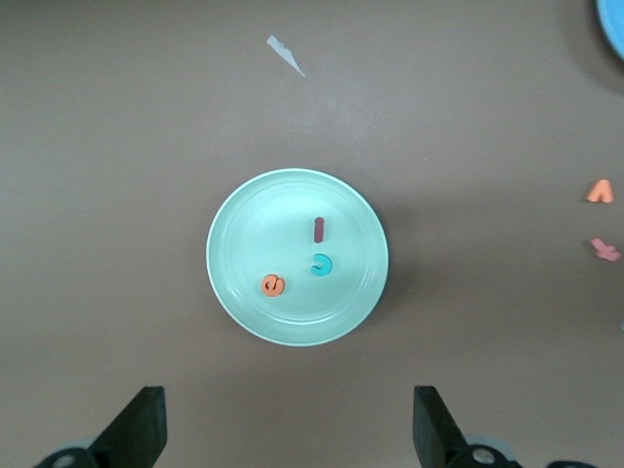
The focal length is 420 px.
the depth at the surface at <118, 82>?
A. 32.3 cm
B. 64.8 cm
C. 22.8 cm
D. 45.8 cm
D. 45.8 cm
the depth at the surface at <606, 382>?
A. 28.8 cm
B. 78.2 cm
C. 47.4 cm
D. 17.4 cm
C. 47.4 cm
the depth at the surface at <454, 351>?
A. 19.6 cm
B. 30.7 cm
C. 48.2 cm
D. 12.5 cm
C. 48.2 cm
the depth at the surface at <79, 415>?
A. 53.5 cm
B. 30.0 cm
C. 16.8 cm
D. 95.6 cm
A. 53.5 cm
the depth at the surface at <485, 430>?
A. 107.2 cm
B. 49.6 cm
B. 49.6 cm
